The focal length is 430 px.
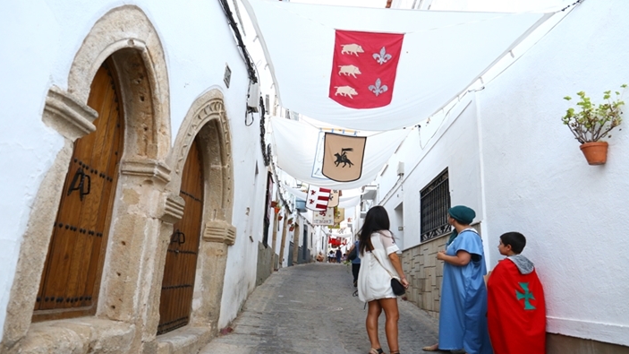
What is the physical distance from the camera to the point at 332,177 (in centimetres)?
782

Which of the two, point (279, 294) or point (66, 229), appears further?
point (279, 294)

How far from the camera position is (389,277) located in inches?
142

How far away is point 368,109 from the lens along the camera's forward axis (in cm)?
472

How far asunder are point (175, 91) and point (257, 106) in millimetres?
2441

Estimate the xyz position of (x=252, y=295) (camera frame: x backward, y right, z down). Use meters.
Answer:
(-7.16, -1.04, 1.98)

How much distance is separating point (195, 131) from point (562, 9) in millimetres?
3056

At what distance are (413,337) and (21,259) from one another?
4200 millimetres

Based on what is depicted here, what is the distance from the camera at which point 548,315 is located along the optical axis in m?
3.34

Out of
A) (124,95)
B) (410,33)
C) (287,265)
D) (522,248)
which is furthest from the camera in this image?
(287,265)

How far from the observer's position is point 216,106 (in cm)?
386

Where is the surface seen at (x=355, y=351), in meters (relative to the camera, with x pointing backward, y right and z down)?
(-4.08, 0.39, 1.66)

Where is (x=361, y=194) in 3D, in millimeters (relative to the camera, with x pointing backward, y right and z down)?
(-15692, 1694, 620)

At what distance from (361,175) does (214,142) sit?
14.4 feet

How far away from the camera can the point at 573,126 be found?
298 centimetres

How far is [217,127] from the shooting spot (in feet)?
13.2

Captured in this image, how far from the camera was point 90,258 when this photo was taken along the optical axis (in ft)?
8.38

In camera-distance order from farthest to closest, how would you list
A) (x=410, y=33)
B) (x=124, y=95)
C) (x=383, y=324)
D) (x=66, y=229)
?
1. (x=383, y=324)
2. (x=410, y=33)
3. (x=124, y=95)
4. (x=66, y=229)

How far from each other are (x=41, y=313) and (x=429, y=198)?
6.25 meters

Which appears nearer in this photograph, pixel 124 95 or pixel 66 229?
pixel 66 229

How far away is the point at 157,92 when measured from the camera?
2682mm

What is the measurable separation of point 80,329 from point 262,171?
5499 mm

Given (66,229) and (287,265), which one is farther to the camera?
(287,265)
